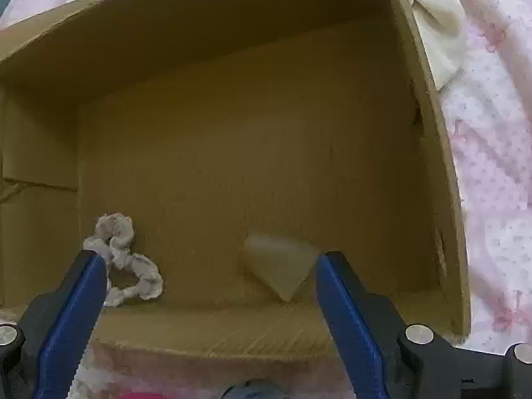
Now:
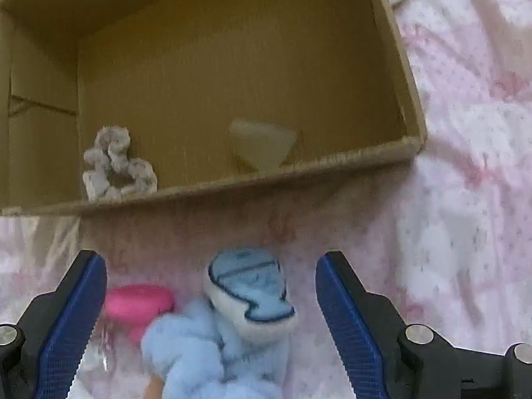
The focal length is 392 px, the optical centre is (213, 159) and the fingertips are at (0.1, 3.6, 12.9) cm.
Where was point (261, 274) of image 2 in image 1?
out of view
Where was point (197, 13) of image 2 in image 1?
[212, 91]
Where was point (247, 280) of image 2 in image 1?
out of view
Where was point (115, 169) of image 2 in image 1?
[117, 266]
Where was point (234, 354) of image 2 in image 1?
out of view
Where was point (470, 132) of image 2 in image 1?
[506, 263]
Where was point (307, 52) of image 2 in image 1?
[336, 156]
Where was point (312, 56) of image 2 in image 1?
[341, 161]
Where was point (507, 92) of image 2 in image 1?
out of view
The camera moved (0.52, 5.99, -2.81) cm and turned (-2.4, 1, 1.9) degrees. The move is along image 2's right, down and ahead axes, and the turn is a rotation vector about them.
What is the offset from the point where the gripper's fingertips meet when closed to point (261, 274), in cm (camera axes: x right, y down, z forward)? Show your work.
Same point in image 1: out of view, so can't triangulate
Depth ≈ 18.8 cm
Right of the camera ≈ 2.4 cm
Down from the camera ≈ 5.8 cm
From the fingertips = (right, down, depth) - fingertips = (2.4, 5.8, 18.8) - (0.1, 3.6, 12.9) = (2.3, 2.2, 5.9) cm
Between the fingers? no
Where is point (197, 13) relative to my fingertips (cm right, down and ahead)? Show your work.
Same point in image 1: (212, 91)
Lens distortion: too large to triangulate
Depth ≈ 30.3 cm
Right of the camera ≈ -1.4 cm
Down from the camera ≈ -11.8 cm
From the fingertips = (right, down, depth) - fingertips = (-1.4, -11.8, 30.3) - (0.1, 3.6, 12.9) = (-1.5, -15.4, 17.4) cm
Between the fingers? no
